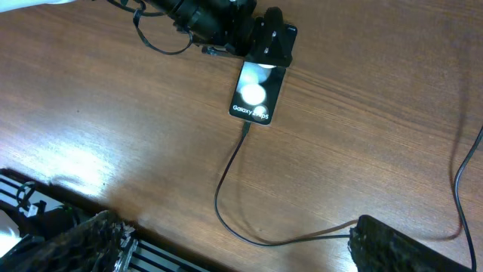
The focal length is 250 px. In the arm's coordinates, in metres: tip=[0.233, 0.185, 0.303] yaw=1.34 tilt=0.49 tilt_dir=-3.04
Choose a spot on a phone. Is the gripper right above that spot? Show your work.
Phone: at (260, 79)
Spot straight below the gripper: (272, 163)
Gap right in the image ≈ -0.020 m
Gap up in the image ≈ 0.139 m
Image right, in the arm's axes = (cos(yaw), sin(yaw)) = (cos(1.34), sin(1.34)) = (0.229, 0.973)
Image up, in the arm's axes = (-sin(yaw), cos(yaw)) = (-0.973, 0.229)
Move = gap right × image right + gap up × image up = -0.020 × (0.229, 0.973) + 0.139 × (-0.973, 0.229) = (-0.140, 0.012) m
Goal = tip + move = (0.233, 0.185) + (-0.140, 0.012) = (0.093, 0.197) m
Distance to move = √((-0.140)² + 0.012²) = 0.141 m
Lined up (within 0.02 m)? 0.141 ≥ 0.02, so no
